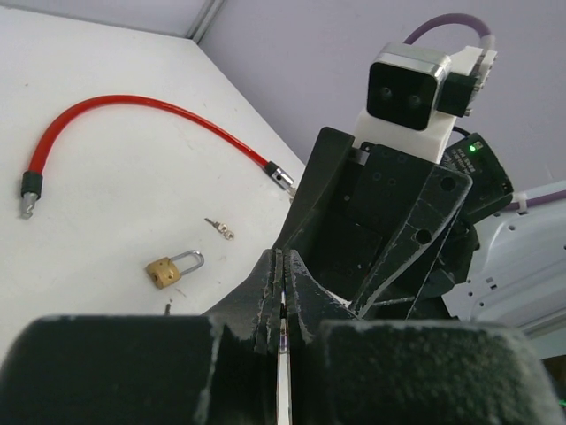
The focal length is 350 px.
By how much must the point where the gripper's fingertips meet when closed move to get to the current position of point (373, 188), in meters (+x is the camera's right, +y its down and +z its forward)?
(0.056, -0.035, 0.068)

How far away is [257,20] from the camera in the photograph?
0.788 m

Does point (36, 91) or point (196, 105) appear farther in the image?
point (196, 105)

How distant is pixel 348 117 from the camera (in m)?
0.769

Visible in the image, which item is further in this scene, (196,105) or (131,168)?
(196,105)

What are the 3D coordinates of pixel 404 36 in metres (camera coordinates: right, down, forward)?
(0.239, -0.353, 0.677)

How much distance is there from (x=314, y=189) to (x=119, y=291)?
0.244m

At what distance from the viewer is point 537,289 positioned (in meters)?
0.423

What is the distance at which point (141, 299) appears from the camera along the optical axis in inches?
13.91

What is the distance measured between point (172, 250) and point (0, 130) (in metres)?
0.220

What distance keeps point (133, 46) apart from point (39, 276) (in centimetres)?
50.4

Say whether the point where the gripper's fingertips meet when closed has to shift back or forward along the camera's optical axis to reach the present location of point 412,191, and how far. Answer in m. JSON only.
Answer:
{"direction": "forward", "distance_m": 0.059}

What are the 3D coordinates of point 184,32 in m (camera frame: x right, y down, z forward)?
(-0.235, -0.435, 0.815)

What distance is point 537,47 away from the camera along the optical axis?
1.961 ft

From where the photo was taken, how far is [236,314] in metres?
0.080

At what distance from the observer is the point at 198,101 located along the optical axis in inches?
26.37

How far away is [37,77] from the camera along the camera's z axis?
44.2 cm

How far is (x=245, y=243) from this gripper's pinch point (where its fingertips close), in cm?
36.3

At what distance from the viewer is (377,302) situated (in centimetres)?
19.1

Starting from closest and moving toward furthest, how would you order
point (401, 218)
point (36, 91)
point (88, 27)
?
point (401, 218)
point (36, 91)
point (88, 27)

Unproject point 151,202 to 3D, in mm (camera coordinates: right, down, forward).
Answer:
(-168, -17, 440)

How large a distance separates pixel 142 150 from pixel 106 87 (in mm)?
128

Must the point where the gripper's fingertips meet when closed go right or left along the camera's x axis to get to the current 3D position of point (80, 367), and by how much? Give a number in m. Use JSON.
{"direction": "left", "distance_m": 0.019}

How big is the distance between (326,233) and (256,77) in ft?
2.289

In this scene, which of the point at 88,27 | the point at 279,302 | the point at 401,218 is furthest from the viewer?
the point at 88,27

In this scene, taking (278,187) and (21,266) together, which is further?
(278,187)

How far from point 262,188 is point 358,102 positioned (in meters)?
0.307
